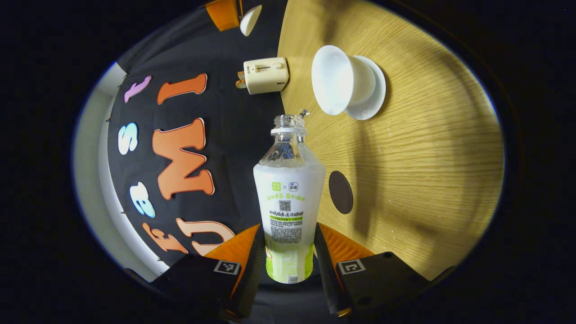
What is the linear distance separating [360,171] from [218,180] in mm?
529

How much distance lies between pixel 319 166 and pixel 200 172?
0.571m

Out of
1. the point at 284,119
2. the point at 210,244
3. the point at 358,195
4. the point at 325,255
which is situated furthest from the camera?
the point at 210,244

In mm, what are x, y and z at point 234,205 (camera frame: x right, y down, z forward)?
(-223, 199, 554)

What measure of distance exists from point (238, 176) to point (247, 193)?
0.295 feet

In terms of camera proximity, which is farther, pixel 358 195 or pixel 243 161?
pixel 243 161

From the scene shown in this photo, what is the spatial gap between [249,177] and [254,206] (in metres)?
0.145

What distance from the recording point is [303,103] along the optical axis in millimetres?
362

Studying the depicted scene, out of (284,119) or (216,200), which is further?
(216,200)

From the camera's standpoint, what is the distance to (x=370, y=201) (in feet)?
0.554

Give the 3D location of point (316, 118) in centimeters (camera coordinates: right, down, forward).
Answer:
(6.4, -11.5, 29.9)

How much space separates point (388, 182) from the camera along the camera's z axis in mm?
132

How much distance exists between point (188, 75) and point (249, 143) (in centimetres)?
59.8

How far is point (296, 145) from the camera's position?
0.102 m

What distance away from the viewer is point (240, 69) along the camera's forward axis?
1.875ft

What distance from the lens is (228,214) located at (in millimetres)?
546

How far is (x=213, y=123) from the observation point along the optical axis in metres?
0.545

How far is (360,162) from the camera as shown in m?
0.183

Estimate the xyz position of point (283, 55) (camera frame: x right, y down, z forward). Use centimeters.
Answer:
(-1.4, -49.8, 42.2)

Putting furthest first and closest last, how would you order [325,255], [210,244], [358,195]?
[210,244], [358,195], [325,255]

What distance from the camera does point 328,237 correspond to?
102mm

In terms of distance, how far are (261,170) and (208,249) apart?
0.768 meters

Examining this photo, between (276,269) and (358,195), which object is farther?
(358,195)
